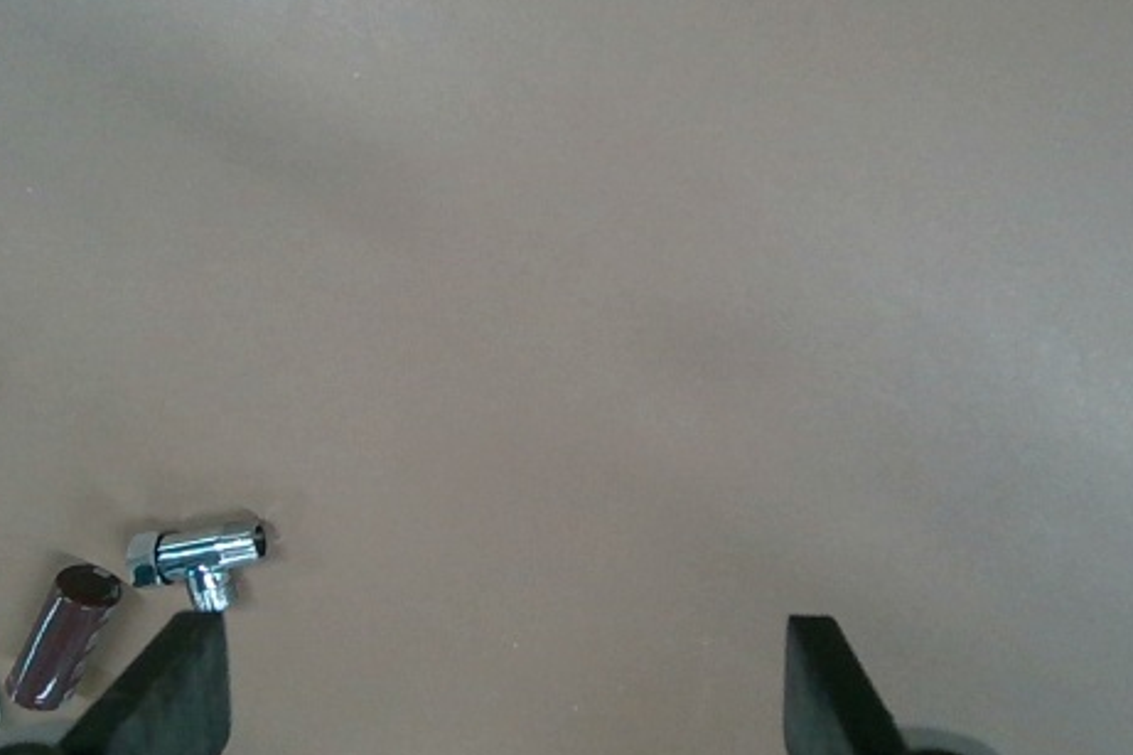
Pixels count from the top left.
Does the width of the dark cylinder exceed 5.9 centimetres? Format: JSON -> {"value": false}
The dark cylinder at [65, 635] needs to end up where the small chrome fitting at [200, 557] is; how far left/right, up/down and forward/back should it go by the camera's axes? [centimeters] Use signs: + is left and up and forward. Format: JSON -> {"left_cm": -6.3, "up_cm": 3.7, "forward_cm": -0.3}
